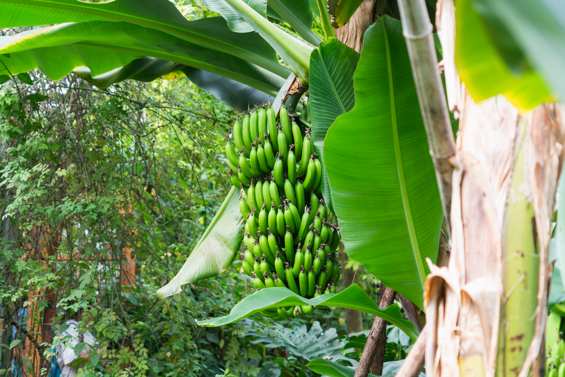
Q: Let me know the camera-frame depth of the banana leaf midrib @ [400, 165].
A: That's 4.2 ft.
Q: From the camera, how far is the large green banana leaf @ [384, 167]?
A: The camera is 4.2 ft from the large green banana leaf @ [384, 167].
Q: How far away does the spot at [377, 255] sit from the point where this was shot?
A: 4.4 ft from the camera.
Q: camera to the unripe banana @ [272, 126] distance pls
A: About 6.0 ft from the camera.
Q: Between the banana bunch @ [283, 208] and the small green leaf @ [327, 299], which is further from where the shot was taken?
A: Looks like the banana bunch.
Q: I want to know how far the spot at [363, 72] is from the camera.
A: Close to 4.0 ft.
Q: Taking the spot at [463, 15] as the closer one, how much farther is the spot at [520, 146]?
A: Looks like 0.8 ft.
